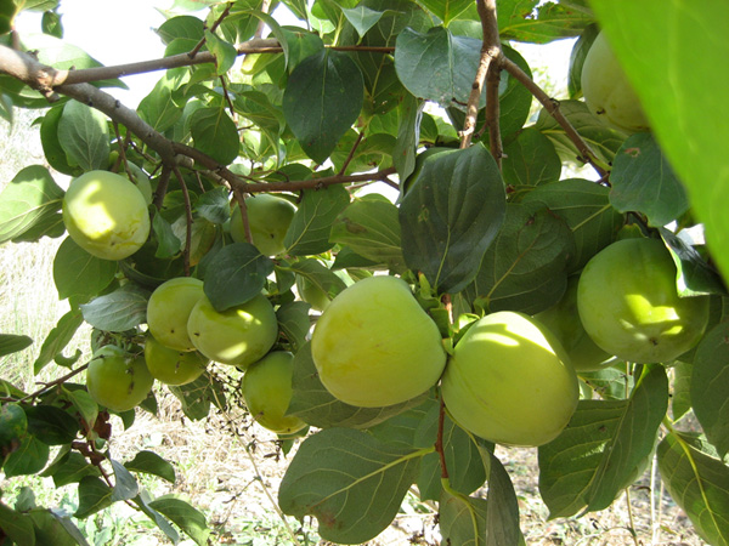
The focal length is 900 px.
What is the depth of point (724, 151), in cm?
21.4
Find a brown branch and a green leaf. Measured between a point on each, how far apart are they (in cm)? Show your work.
Brown branch: pixel (555, 114), depth ≈ 50.0 cm
Green leaf: pixel (603, 448), depth ≈ 55.9 cm
Offset across the image ≈ 20.2 cm
Depth offset = 55.9 − 50.0 = 5.9 cm
Distance = √(offset across the image² + depth offset²) = √(20.2² + 5.9²) = 21.0 cm
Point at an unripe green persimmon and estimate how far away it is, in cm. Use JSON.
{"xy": [510, 381], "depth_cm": 42.2}
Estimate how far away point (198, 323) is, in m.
0.597
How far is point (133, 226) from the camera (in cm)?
60.3
